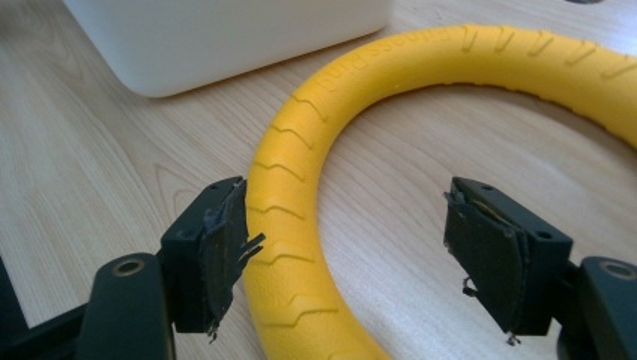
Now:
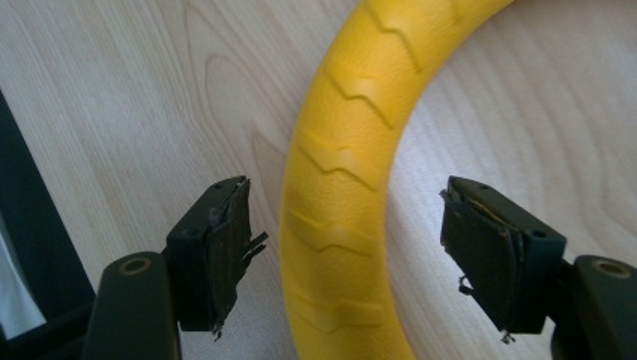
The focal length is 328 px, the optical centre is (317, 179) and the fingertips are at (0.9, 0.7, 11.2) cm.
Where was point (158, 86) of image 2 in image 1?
[137, 220]
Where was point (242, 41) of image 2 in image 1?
[199, 178]
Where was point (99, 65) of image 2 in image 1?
[91, 219]
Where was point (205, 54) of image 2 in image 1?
[172, 192]
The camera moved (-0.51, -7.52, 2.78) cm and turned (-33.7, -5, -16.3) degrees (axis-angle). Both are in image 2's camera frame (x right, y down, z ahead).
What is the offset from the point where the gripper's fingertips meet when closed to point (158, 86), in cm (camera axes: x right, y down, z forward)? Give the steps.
In image 1: (137, 220)
Lens distortion: small
Corrected for the turn = (137, 220) rotated by (33.7, 5, 16.3) degrees = (174, -38)
Disparity in y = -38 - 86 = -124 px
Pixels from centre = -38 - 179 = -217 px
Depth = (focal length · move down - pixels from centre · move ahead) / disparity = (328 · (-7.52) - (-217) · 2.78) / (-124) = (-2466.56 - (-603.26)) / (-124) = -1863.3 / (-124) = 15.0 cm
Right of the camera = (x - centre x) · depth / focal length = (158 - 317) · 15.0 / 328 = -7.3 cm
Down from the camera = (y - centre y) · depth / focal length = (86 - 179) · 15.0 / 328 = -4.3 cm
From the fingertips = (right, down, depth) - fingertips = (-7.3, -4.3, 15.0) - (0.9, 0.7, 11.2) = (-8.2, -5.0, 3.8) cm
Would closing now pinch that exact spot? no
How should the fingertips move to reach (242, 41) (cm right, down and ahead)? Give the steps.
In image 1: (199, 178)
Lens distortion: small
Corrected for the turn = (199, 178) rotated by (33.7, 5, 16.3) degrees = (245, -75)
Disparity in y = -75 - 41 = -116 px
Pixels from centre = -75 - 179 = -254 px
Depth = (focal length · move down - pixels from centre · move ahead) / disparity = (328 · (-7.52) - (-254) · 2.78) / (-116) = (-2466.56 - (-706.12)) / (-116) = -1760.44 / (-116) = 15.2 cm
Right of the camera = (x - centre x) · depth / focal length = (242 - 317) · 15.2 / 328 = -3.5 cm
Down from the camera = (y - centre y) · depth / focal length = (41 - 179) · 15.2 / 328 = -6.4 cm
From the fingertips = (right, down, depth) - fingertips = (-3.5, -6.4, 15.2) - (0.9, 0.7, 11.2) = (-4.4, -7.1, 4.0) cm
Would closing now pinch that exact spot? no
